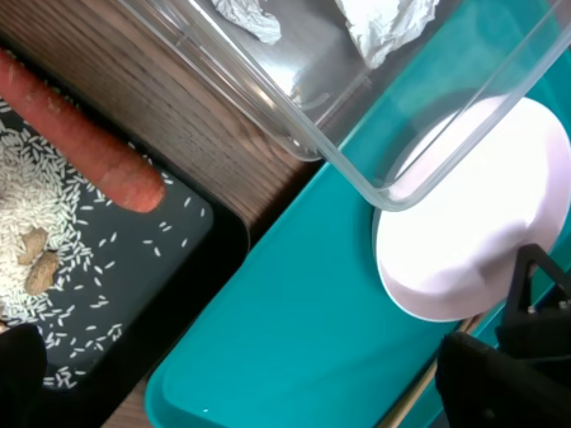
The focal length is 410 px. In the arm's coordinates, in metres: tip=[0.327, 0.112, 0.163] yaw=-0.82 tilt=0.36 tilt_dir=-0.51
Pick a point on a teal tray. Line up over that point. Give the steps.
Teal tray: at (301, 353)
Going straight down, the gripper lands at: (151, 176)
Gap right in the picture: about 0.116 m
Gap up in the picture: about -0.170 m
Picture right, in the arm's axes = (cos(yaw), sin(yaw)) = (cos(-0.82), sin(-0.82)) = (0.682, -0.731)
Picture up, in the arm's axes = (-sin(yaw), cos(yaw)) = (0.731, 0.682)
Move = gap right * picture right + gap up * picture up = 0.116 * (0.682, -0.731) + (-0.170) * (0.731, 0.682) = (-0.045, -0.201) m
New position = tip + move = (0.327, 0.112) + (-0.045, -0.201) = (0.282, -0.089) m
Length of the move = sqrt((-0.045)^2 + (-0.201)^2) = 0.206 m
Already lined up (within 0.02 m)? 0.206 >= 0.02, so no
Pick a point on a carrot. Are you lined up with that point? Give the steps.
Carrot: at (98, 154)
Going straight down, the gripper lands at: (151, 176)
Gap right in the picture: about -0.025 m
Gap up in the picture: about 0.014 m
Picture right, in the arm's axes = (cos(yaw), sin(yaw)) = (cos(-0.82), sin(-0.82)) = (0.682, -0.731)
Picture up, in the arm's axes = (-sin(yaw), cos(yaw)) = (0.731, 0.682)
Move = gap right * picture right + gap up * picture up = -0.025 * (0.682, -0.731) + 0.014 * (0.731, 0.682) = (-0.007, 0.028) m
New position = tip + move = (0.327, 0.112) + (-0.007, 0.028) = (0.320, 0.140) m
Length of the move = sqrt((-0.007)^2 + 0.028^2) = 0.029 m
Lined up (within 0.02 m)? 0.029 >= 0.02, so no
